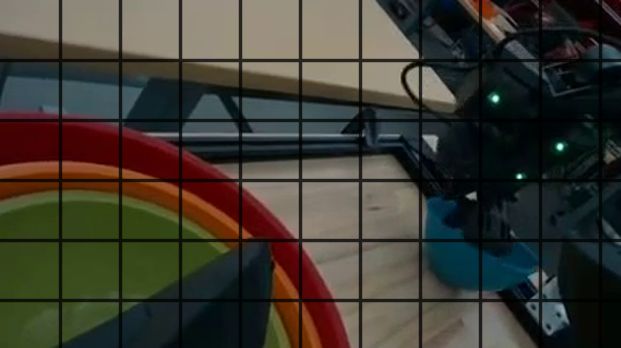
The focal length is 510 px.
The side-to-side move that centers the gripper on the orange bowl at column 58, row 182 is 18 cm to the left.
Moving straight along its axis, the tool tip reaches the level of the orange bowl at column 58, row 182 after 15 cm.
